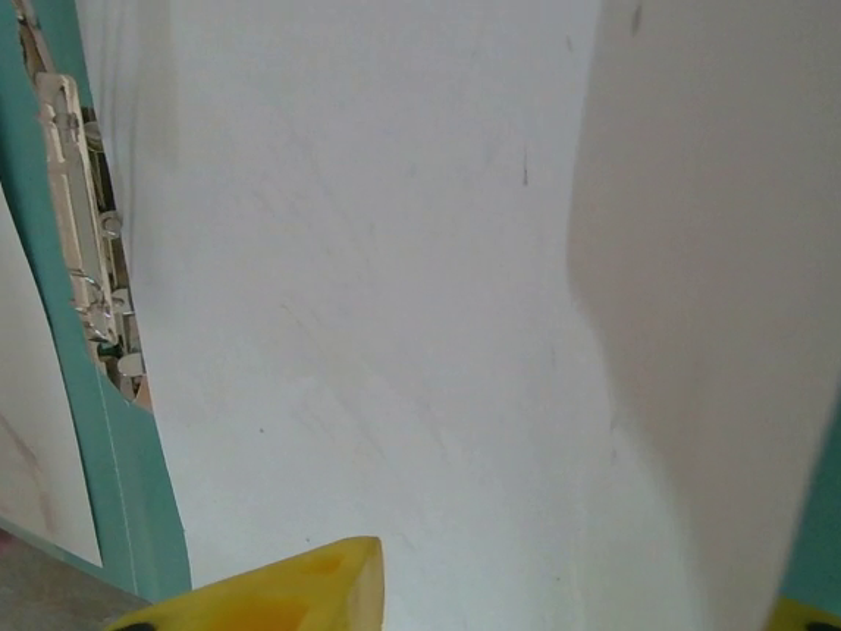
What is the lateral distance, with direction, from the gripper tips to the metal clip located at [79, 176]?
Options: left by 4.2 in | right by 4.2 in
left by 4.2 in
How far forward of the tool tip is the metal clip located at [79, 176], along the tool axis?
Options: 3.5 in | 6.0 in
3.5 in
